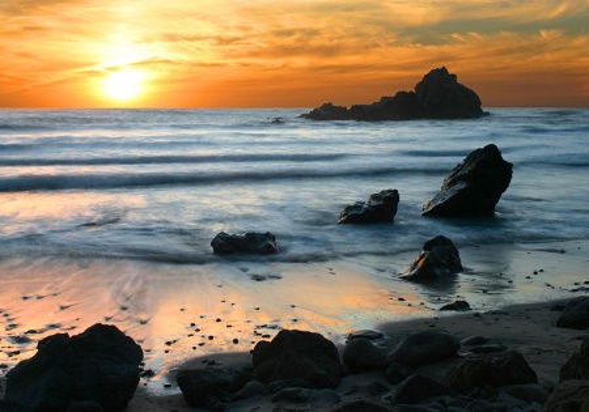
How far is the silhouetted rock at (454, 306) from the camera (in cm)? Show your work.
Edge pixels: (439, 308), (470, 308)
Physical size ≈ 30.8 cm
Size in pixels = 470 − 439 = 31 px
Focal length ≈ 670 px
Depth = focal length × physical size / size in pixels = 670 × 30.8 / 31 = 665.7 cm
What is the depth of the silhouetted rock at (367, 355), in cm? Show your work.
Edge pixels: (342, 355), (387, 355)
Physical size ≈ 32.8 cm
Size in pixels = 387 − 342 = 45 px
Depth = focal length × physical size / size in pixels = 670 × 32.8 / 45 = 488.4 cm
